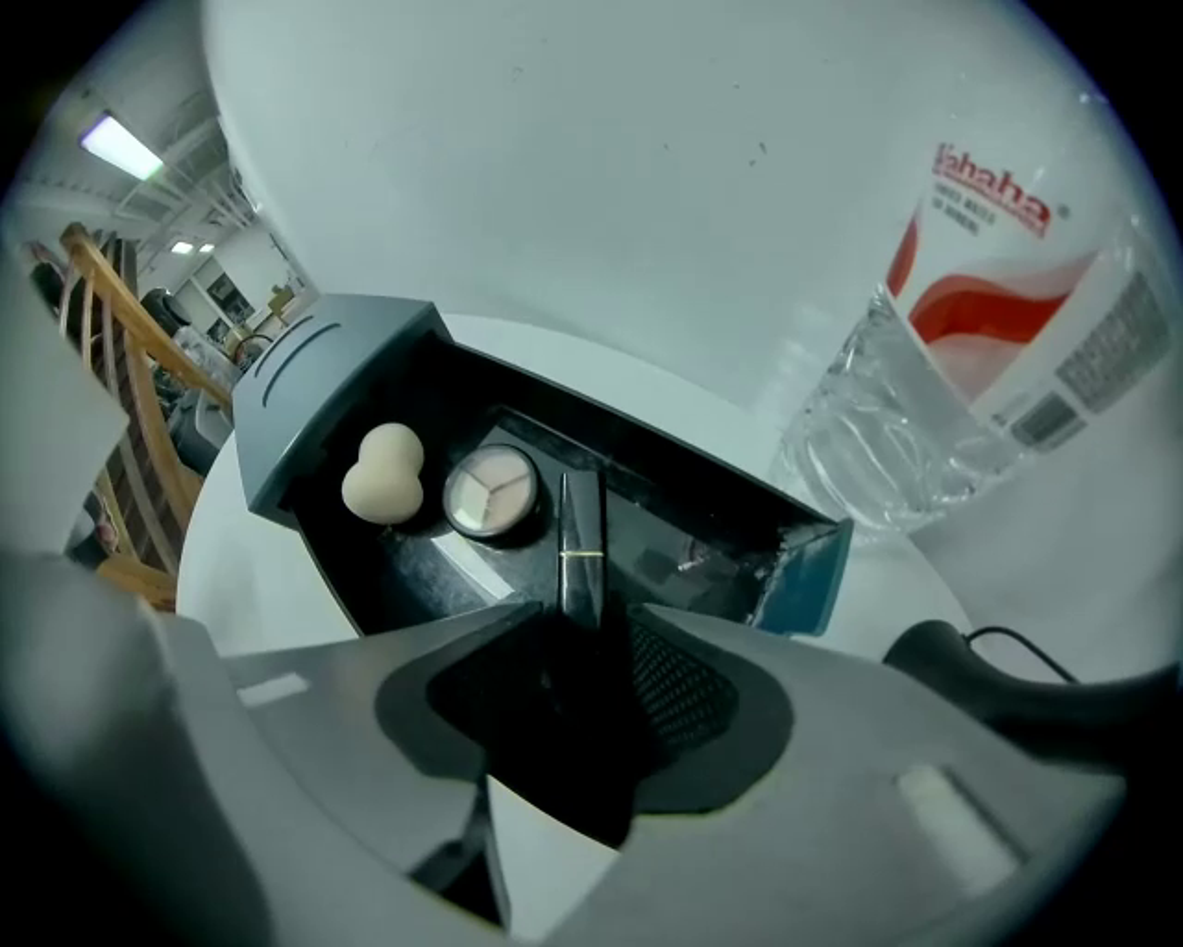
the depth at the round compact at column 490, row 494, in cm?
12.9 centimeters.

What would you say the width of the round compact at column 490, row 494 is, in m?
0.048 meters.

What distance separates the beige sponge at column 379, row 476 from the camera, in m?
0.116 meters.

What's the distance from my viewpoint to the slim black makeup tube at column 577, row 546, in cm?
11.3 centimeters.

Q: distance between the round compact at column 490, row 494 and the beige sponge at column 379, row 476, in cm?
5.6 centimeters.

